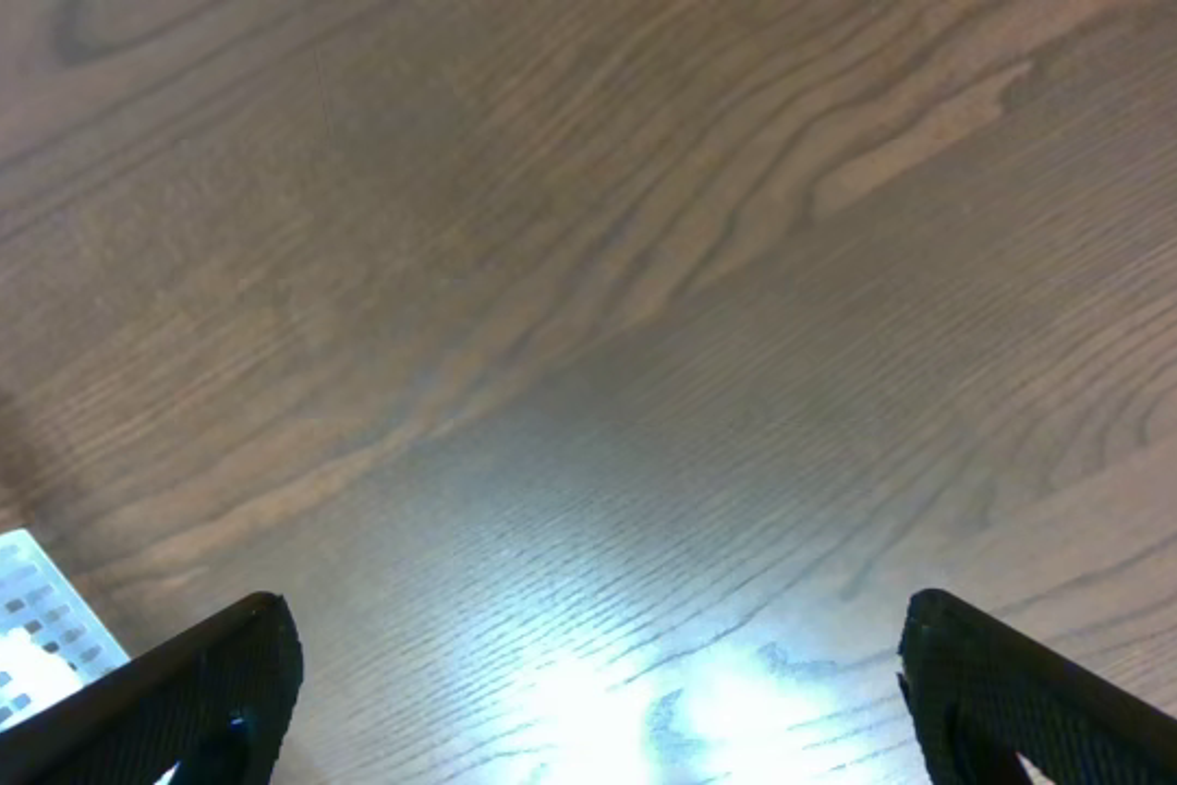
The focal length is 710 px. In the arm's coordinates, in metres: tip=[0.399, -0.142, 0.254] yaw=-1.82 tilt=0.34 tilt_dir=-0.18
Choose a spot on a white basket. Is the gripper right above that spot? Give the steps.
White basket: at (5, 642)
Going straight down, the gripper lands at: (602, 413)
Gap right in the image ≈ -0.279 m
Gap up in the image ≈ -0.104 m
Image right, in the arm's axes = (cos(yaw), sin(yaw)) = (cos(-1.82), sin(-1.82)) = (-0.247, -0.969)
Image up, in the arm's axes = (-sin(yaw), cos(yaw)) = (0.969, -0.247)
Move = gap right × image right + gap up × image up = -0.279 × (-0.247, -0.969) + (-0.104) × (0.969, -0.247) = (-0.032, 0.296) m
Goal = tip + move = (0.399, -0.142) + (-0.032, 0.296) = (0.367, 0.154) m
Length of the move = √((-0.032)² + 0.296²) = 0.298 m
Lined up (within 0.02 m)? 0.298 ≥ 0.02, so no
